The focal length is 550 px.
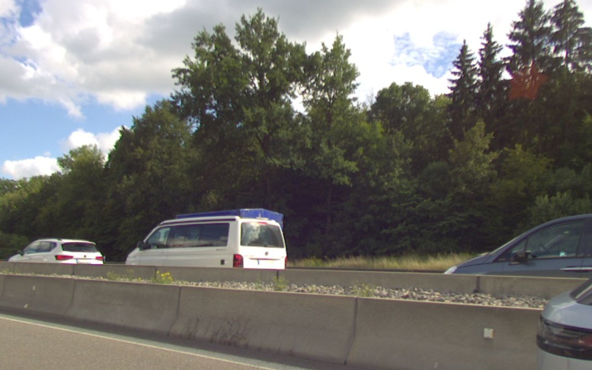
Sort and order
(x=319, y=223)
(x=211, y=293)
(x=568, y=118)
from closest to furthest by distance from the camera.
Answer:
(x=319, y=223), (x=211, y=293), (x=568, y=118)

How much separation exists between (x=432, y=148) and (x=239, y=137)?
2497 centimetres

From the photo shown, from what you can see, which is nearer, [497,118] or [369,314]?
[369,314]

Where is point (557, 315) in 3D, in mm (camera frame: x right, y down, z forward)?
(1013, 491, 2129)

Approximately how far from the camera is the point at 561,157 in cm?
5455

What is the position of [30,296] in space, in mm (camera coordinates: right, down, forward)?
(-6049, 2460, 12307)

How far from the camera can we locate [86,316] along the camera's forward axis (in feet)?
34.4

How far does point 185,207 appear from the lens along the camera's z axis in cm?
6829

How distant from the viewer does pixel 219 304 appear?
828 centimetres

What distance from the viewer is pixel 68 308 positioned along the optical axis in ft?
36.3

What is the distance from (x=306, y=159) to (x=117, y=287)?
4438cm

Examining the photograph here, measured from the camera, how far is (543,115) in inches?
2185

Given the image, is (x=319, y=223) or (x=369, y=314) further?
(x=369, y=314)

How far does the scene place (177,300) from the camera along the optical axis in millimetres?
8932

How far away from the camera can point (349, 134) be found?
54.0m

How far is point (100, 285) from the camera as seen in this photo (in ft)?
34.5

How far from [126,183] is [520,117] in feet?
149

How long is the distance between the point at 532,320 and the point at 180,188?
74.7 meters

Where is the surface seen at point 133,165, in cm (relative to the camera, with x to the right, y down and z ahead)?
(-2063, -244, 7046)

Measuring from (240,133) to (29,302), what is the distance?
3669 cm

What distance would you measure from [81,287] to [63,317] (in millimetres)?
678

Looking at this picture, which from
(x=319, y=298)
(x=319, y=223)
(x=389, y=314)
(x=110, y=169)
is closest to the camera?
(x=319, y=223)

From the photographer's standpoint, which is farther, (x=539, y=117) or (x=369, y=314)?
(x=539, y=117)
